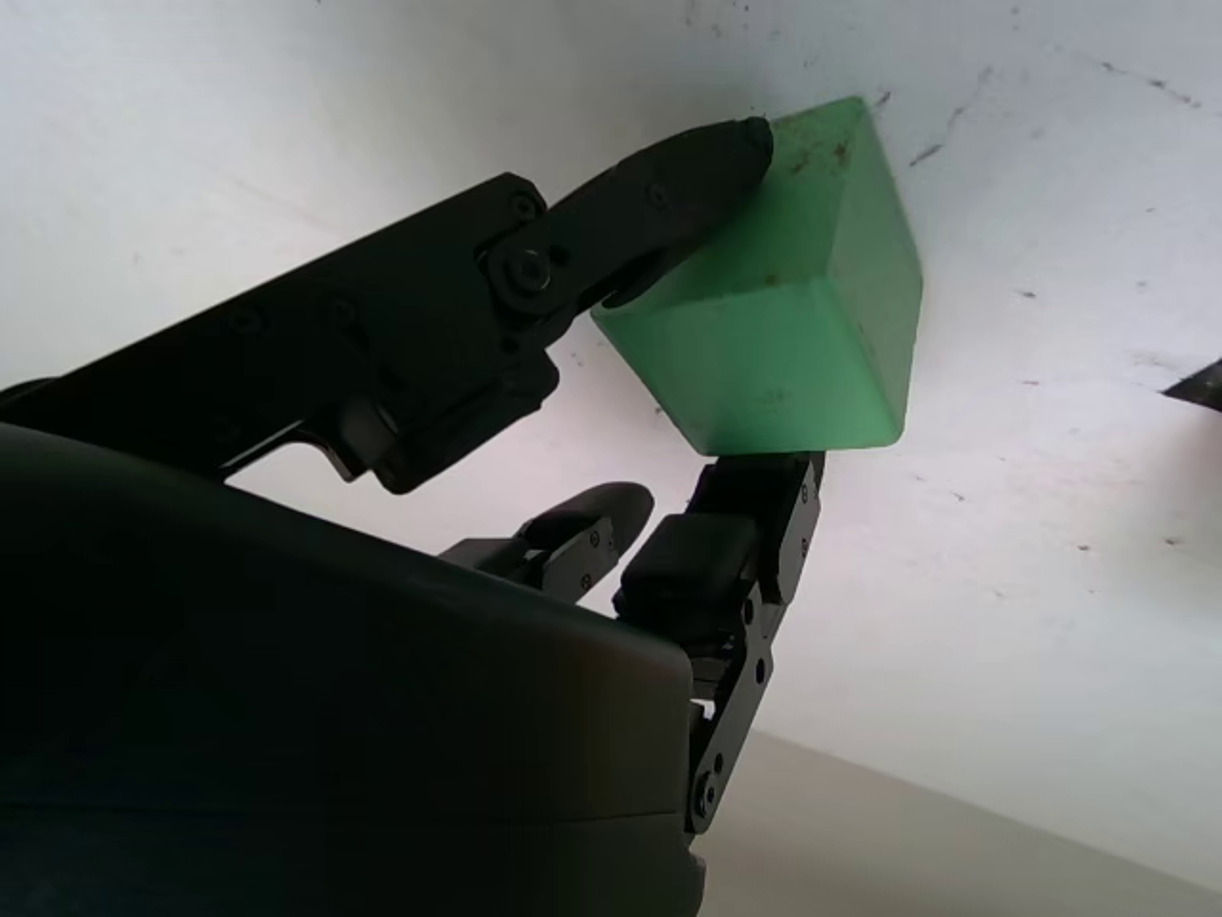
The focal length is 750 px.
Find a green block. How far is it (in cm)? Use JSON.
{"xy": [770, 344], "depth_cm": 13.6}
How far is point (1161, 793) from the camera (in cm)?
47.2
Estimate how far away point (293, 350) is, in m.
0.076
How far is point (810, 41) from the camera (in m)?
0.137
